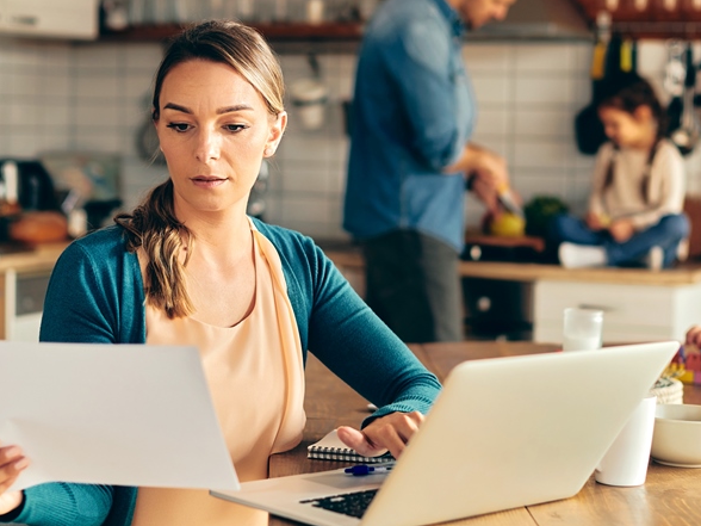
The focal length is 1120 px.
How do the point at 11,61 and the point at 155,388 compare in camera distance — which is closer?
the point at 155,388

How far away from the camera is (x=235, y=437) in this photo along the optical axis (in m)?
1.40

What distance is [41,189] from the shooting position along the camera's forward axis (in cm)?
421

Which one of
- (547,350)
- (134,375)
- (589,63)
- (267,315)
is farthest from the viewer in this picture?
(589,63)

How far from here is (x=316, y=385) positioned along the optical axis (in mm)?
1868

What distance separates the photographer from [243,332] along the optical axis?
143cm

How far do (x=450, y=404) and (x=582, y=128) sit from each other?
10.0ft

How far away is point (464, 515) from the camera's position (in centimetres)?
114

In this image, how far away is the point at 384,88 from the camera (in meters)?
3.11

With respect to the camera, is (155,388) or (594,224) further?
(594,224)

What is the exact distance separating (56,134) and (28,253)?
1.10m

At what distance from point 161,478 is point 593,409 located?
1.43 ft

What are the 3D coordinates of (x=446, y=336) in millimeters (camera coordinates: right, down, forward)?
(272, 210, 3179)

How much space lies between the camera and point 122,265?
1.36m

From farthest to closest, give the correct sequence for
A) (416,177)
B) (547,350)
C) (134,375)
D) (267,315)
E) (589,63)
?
(589,63) → (416,177) → (547,350) → (267,315) → (134,375)

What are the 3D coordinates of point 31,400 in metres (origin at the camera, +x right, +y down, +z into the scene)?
(-0.29, 0.12, 1.02)

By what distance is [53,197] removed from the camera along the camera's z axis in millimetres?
4257

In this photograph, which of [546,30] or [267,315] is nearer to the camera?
[267,315]

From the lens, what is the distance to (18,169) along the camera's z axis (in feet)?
13.7

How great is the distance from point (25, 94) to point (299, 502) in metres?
3.70

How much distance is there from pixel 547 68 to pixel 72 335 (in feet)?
9.95

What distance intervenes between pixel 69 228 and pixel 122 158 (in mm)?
612

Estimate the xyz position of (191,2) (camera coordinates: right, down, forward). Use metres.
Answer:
(-0.61, -1.00, 4.35)
